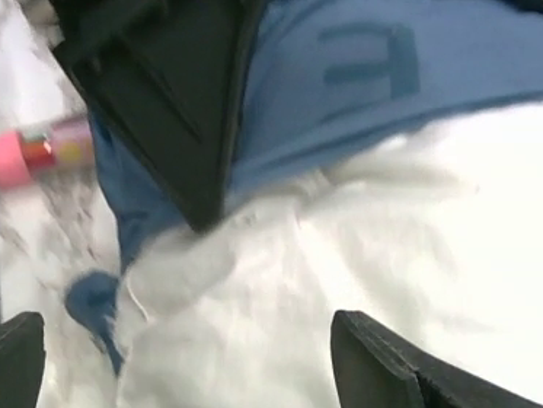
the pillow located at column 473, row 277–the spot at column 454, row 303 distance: 1.2 centimeters
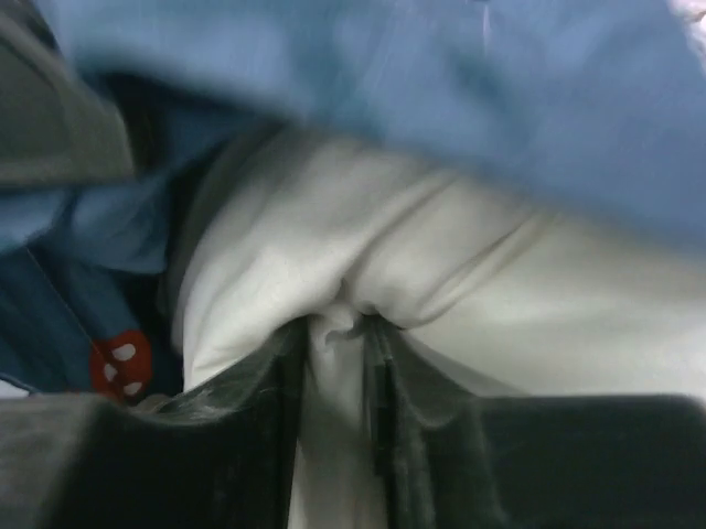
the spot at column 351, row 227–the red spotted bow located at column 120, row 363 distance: 10.9 centimeters
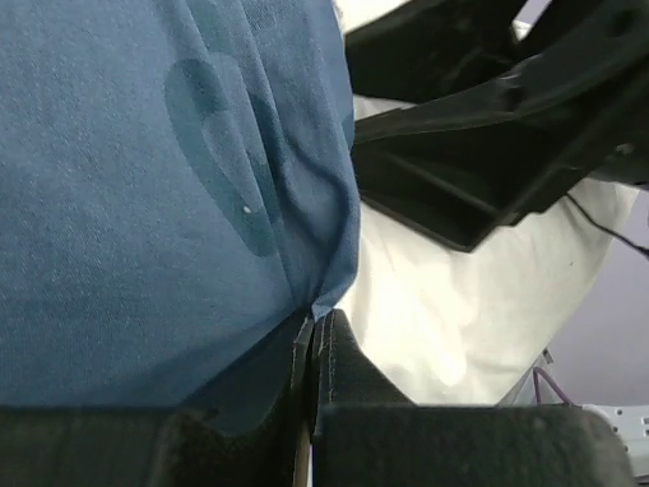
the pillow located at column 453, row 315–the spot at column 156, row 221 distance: 12.5 centimeters
